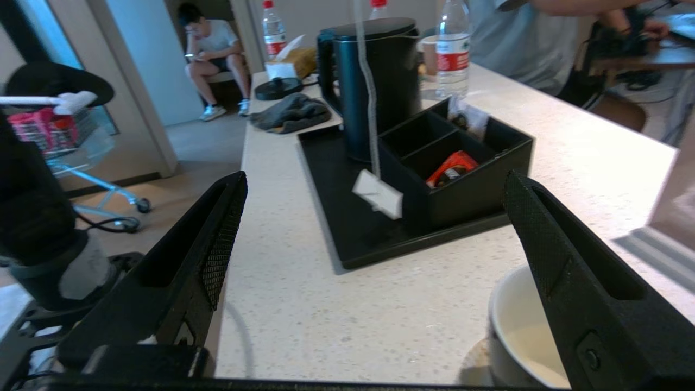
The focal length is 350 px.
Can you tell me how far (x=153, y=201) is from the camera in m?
2.260

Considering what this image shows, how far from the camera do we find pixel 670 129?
3.764 ft

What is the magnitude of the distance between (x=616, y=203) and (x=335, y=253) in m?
0.321

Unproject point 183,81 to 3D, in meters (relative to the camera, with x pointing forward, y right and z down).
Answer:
(3.287, -1.568, -1.100)

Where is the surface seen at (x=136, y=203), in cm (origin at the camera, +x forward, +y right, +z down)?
(210.8, -129.6, 3.8)

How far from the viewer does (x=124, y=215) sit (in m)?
2.135

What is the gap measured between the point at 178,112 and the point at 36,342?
3.409m

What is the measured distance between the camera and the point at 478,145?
1.266 ft

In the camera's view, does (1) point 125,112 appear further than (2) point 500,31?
Yes

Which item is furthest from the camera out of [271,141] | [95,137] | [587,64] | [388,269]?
[95,137]

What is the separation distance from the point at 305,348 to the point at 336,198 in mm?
222

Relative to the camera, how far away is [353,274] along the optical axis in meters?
0.365

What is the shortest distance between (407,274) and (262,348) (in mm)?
153

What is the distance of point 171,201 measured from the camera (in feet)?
7.328

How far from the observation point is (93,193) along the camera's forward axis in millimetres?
2409

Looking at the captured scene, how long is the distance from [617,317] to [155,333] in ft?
0.287

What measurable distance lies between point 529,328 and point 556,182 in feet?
0.944

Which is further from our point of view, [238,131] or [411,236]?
[238,131]

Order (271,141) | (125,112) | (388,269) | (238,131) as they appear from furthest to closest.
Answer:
(238,131), (125,112), (271,141), (388,269)

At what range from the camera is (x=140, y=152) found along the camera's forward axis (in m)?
2.377

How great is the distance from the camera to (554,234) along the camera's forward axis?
3.60 inches

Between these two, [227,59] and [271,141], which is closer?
[271,141]

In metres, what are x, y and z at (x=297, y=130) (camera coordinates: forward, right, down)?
(0.711, -0.106, -0.137)
